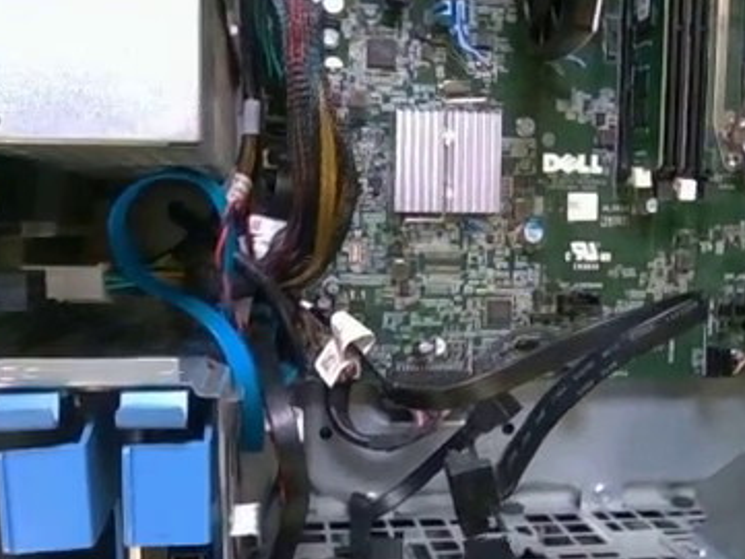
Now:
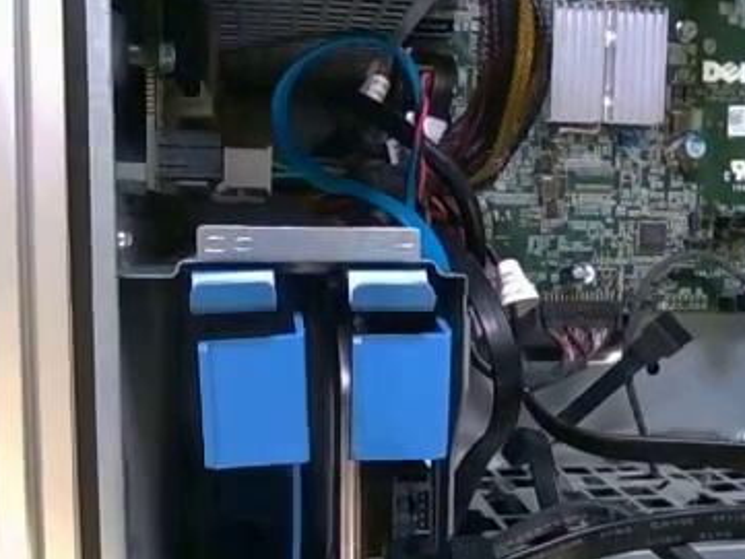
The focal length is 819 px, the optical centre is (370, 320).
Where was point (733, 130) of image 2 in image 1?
[573, 215]
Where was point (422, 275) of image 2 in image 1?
[181, 395]
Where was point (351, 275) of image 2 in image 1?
[123, 396]
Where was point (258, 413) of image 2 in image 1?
[48, 509]
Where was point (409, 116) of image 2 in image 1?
[225, 234]
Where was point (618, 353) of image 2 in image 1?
[463, 419]
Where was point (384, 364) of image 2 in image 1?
[153, 468]
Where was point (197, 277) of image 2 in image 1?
out of view
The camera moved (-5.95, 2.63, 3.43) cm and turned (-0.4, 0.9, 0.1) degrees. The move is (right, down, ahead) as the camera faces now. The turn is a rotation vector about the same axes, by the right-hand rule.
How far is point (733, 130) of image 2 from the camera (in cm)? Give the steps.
In image 1: (573, 215)
Lens distortion: small
Corrected for the turn = (573, 215) rotated by (0.4, -0.9, -0.1) degrees = (559, 209)
Parallax in x = 559 − 733 = -174 px
Pixels from centre = 559 − 370 = 189 px
Depth = (focal length × move right − pixels from centre × move ahead) / parallax = (819 × (-5.95) − 189 × 3.43) / (-174) = (-4873.05 − 648.27) / (-174) = -5521.32 / (-174) = 31.7 cm
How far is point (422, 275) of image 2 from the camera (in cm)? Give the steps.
In image 1: (181, 395)
Lens distortion: small
Corrected for the turn = (181, 395) rotated by (0.4, -0.9, -0.1) degrees = (168, 390)
Parallax in x = 168 − 422 = -254 px
Pixels from centre = 168 − 370 = -202 px
Depth = (focal length × move right − pixels from centre × move ahead) / parallax = (819 × (-5.95) − (-202) × 3.43) / (-254) = (-4873.05 − (-692.86)) / (-254) = -4180.19 / (-254) = 16.5 cm
